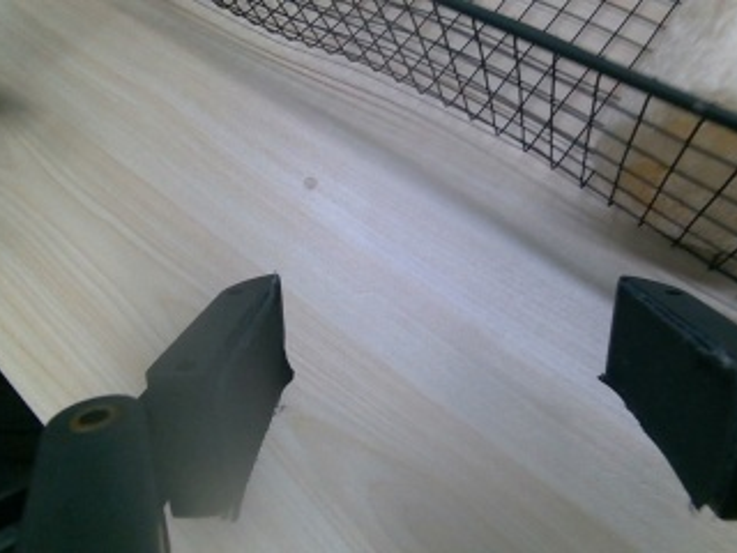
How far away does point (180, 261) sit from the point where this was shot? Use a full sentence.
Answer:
The camera is separated from point (180, 261) by 22.9cm.
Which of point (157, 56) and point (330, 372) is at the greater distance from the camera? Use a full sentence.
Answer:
In this photo, of point (157, 56) and point (330, 372), the more distant one is point (157, 56).
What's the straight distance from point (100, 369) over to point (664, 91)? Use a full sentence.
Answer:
Taking depth into account, point (100, 369) and point (664, 91) are 23.0cm apart.
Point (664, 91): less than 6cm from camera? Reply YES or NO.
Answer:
NO
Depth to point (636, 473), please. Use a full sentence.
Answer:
The camera's distance to point (636, 473) comes out to 14.9cm.
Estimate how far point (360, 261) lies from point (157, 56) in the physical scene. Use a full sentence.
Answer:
The distance separating point (157, 56) and point (360, 261) is roughly 17.8cm.
